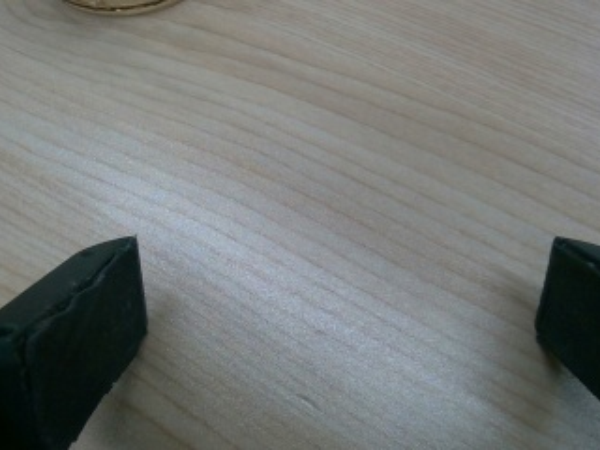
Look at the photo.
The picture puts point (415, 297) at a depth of 106 millimetres.
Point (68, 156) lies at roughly 125 millimetres from the camera.
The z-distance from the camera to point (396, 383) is 97 millimetres.
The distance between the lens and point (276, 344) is 101 millimetres.
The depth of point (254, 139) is 128 millimetres.
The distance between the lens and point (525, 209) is 117 millimetres.
